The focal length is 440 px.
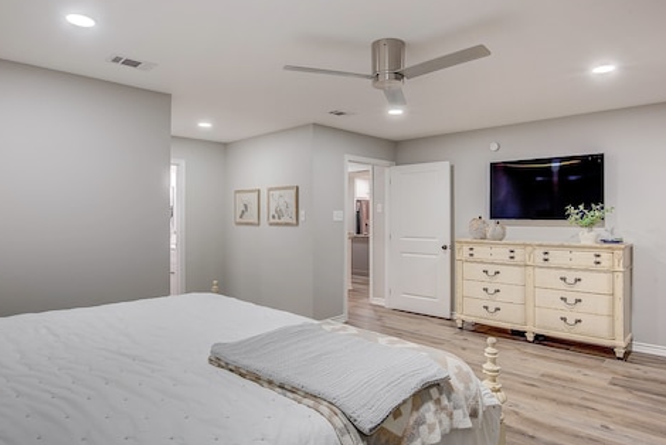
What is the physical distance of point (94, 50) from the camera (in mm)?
2849

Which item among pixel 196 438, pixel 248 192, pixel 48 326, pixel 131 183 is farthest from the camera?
pixel 248 192

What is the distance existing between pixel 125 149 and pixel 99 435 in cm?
292

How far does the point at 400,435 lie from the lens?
4.38 feet

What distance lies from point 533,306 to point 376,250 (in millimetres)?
2466

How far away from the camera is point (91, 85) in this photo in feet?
11.2

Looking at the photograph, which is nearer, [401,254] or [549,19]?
[549,19]

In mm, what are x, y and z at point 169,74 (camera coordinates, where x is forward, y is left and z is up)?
(3315, 1232, 1119)

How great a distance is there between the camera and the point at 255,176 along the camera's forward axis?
5.73 m

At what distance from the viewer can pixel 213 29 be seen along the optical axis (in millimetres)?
2505

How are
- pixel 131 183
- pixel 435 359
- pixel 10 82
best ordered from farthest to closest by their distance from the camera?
pixel 131 183 > pixel 10 82 > pixel 435 359

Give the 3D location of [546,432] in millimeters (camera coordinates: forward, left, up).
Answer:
(2619, -1280, -1260)

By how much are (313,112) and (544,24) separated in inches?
97.4

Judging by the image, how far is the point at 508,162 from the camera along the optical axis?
195 inches

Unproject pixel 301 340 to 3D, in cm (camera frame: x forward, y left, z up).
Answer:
(181, 13, -48)

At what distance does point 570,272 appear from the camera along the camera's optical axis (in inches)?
164

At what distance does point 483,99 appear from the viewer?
3.91 meters

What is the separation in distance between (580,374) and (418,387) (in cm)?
284

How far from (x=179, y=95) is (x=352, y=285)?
5.20m

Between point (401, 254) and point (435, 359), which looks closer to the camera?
point (435, 359)

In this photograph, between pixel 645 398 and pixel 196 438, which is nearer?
pixel 196 438

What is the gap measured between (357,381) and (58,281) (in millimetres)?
2823

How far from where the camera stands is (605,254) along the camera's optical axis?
13.0 ft
